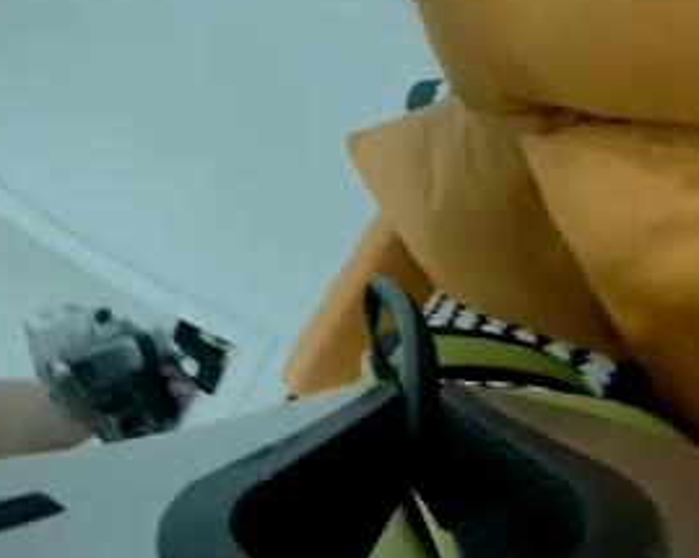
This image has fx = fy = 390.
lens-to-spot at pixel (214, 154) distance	4.2 feet.
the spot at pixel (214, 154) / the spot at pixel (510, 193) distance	3.9 feet.
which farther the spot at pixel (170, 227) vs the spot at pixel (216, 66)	The spot at pixel (170, 227).
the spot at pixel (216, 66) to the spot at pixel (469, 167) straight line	3.4 feet.
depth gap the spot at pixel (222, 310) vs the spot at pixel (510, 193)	4.1 feet.
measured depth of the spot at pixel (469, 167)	1.1 feet.
